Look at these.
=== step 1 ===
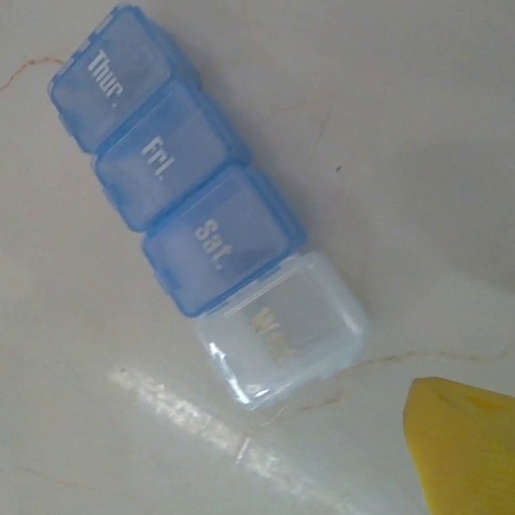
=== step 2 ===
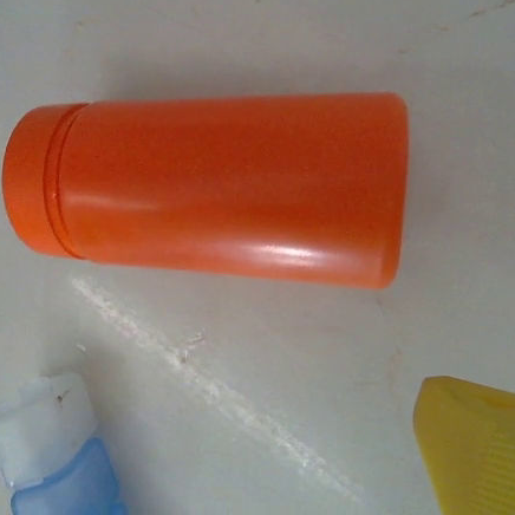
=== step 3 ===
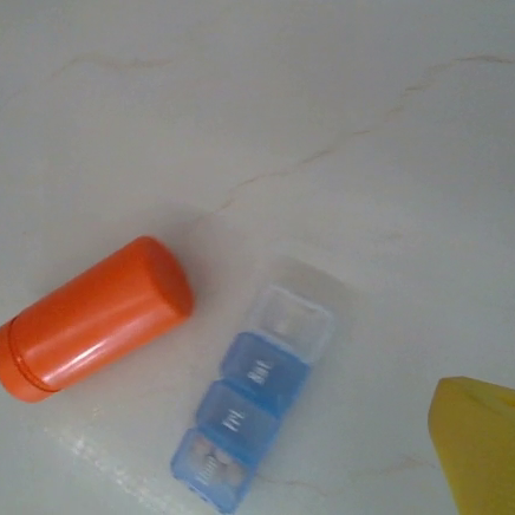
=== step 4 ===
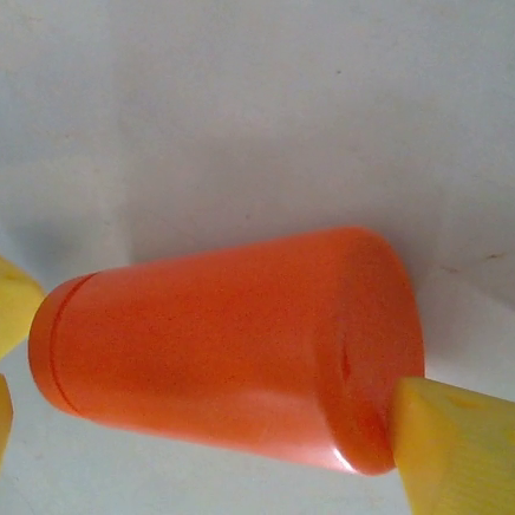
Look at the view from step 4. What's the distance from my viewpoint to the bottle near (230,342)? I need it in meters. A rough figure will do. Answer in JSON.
{"result_m": 0.10}
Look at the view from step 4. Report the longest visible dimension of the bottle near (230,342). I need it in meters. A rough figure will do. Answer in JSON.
{"result_m": 0.11}
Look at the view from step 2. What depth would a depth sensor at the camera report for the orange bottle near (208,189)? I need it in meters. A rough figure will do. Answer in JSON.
{"result_m": 0.11}
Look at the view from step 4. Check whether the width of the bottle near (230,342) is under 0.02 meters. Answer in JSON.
{"result": false}
